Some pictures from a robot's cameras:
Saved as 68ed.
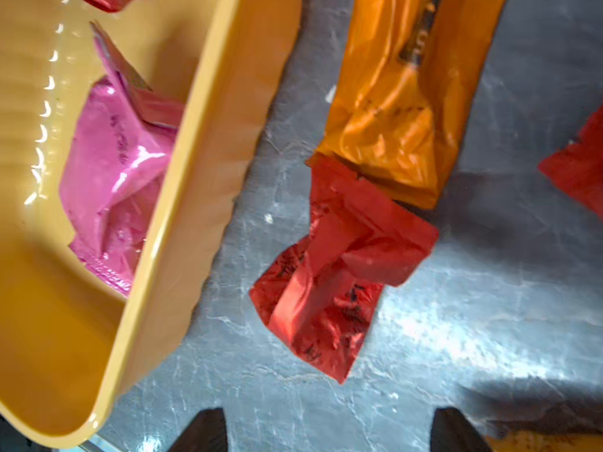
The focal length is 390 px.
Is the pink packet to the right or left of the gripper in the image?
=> left
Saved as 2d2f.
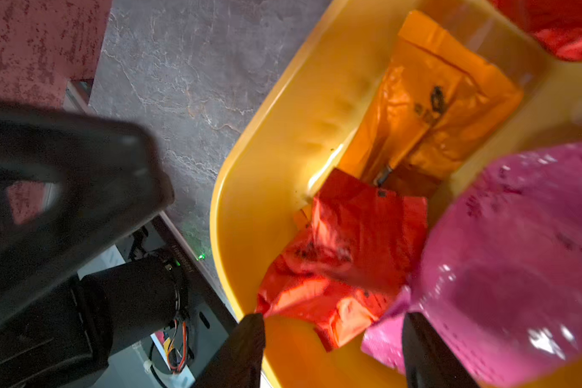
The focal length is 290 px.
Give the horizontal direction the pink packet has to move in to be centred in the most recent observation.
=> left
